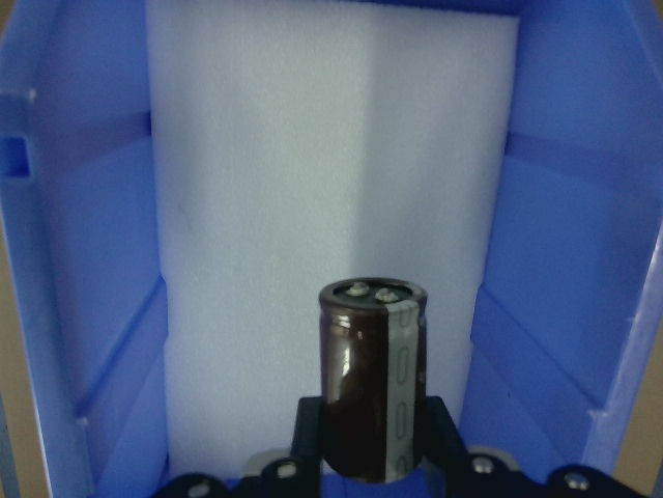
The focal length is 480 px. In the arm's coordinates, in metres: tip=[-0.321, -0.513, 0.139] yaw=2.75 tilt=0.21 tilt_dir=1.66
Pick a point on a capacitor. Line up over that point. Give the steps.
Capacitor: at (371, 316)
Where the gripper would land: (370, 426)
Offset right in the image ≈ -0.002 m
Offset up in the image ≈ 0.048 m
Image right, in the arm's axes = (cos(yaw), sin(yaw)) = (cos(2.75), sin(2.75)) = (-0.924, 0.382)
Image up, in the arm's axes = (-sin(yaw), cos(yaw)) = (-0.382, -0.924)
Move = offset right · image right + offset up · image up = -0.002 · (-0.924, 0.382) + 0.048 · (-0.382, -0.924) = (-0.016, -0.045) m
New position = tip + move = (-0.321, -0.513) + (-0.016, -0.045) = (-0.337, -0.558) m
Length of the move = √((-0.016)² + (-0.045)²) = 0.048 m
Lined up already (within 0.02 m)? 0.048 ≥ 0.02, so no
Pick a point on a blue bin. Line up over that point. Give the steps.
Blue bin: at (570, 300)
Where the gripper would land: (370, 426)
Offset right in the image ≈ 0.084 m
Offset up in the image ≈ 0.029 m
Image right, in the arm's axes = (cos(yaw), sin(yaw)) = (cos(2.75), sin(2.75)) = (-0.924, 0.382)
Image up, in the arm's axes = (-sin(yaw), cos(yaw)) = (-0.382, -0.924)
Move = offset right · image right + offset up · image up = 0.084 · (-0.924, 0.382) + 0.029 · (-0.382, -0.924) = (-0.089, 0.005) m
New position = tip + move = (-0.321, -0.513) + (-0.089, 0.005) = (-0.410, -0.508) m
Length of the move = √((-0.089)² + 0.005²) = 0.089 m
Lined up already (within 0.02 m)? 0.089 ≥ 0.02, so no
